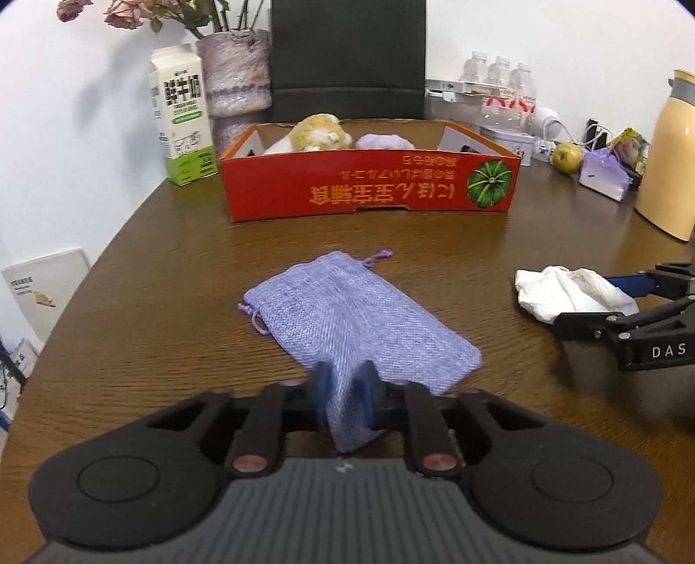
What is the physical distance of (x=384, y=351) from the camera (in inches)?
7.18

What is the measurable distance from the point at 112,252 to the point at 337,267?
0.266m

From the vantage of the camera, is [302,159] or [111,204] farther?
[111,204]

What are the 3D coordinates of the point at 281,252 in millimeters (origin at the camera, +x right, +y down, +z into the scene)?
(-57, -33, 280)

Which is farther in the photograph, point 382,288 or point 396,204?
point 396,204

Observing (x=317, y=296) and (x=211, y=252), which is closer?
(x=317, y=296)

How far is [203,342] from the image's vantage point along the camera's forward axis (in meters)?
0.196

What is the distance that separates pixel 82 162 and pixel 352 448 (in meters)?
0.801

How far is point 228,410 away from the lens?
0.280ft

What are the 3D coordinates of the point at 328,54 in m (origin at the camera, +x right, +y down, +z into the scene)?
(-0.029, -0.377, 0.419)

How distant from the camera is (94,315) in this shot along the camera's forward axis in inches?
8.46

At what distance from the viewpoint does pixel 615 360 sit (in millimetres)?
169

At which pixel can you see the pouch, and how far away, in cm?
(348, 321), 20.0 cm

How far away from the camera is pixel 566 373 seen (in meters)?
0.167

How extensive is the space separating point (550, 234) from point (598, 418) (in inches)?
9.50

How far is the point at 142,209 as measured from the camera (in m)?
0.390

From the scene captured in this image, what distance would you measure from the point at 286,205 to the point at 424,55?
370mm

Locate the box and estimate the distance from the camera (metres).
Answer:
[369, 191], 0.322 metres

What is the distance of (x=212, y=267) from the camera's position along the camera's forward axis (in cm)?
26.5
